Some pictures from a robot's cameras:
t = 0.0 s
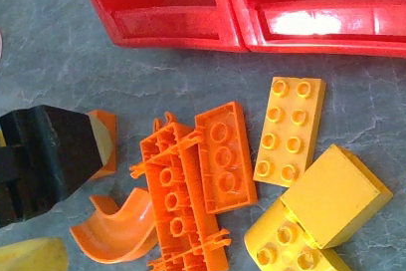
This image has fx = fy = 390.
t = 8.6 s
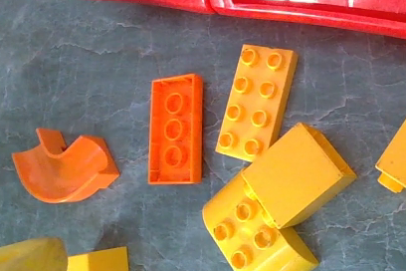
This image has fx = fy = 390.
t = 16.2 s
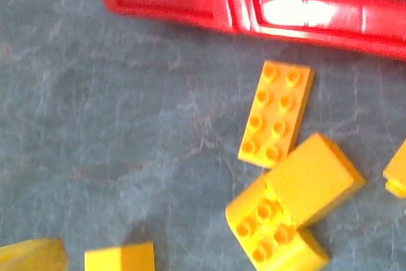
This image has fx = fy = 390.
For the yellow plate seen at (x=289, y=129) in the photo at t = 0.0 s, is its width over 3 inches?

no

